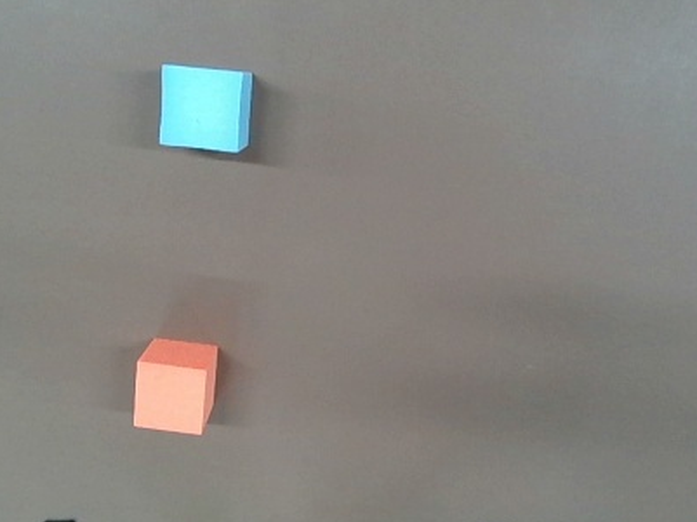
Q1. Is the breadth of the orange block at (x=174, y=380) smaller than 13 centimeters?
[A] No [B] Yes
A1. [B] Yes

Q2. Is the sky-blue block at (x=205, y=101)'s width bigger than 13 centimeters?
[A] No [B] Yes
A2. [A] No

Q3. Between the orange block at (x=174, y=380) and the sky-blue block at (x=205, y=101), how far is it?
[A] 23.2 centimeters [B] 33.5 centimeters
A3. [A] 23.2 centimeters

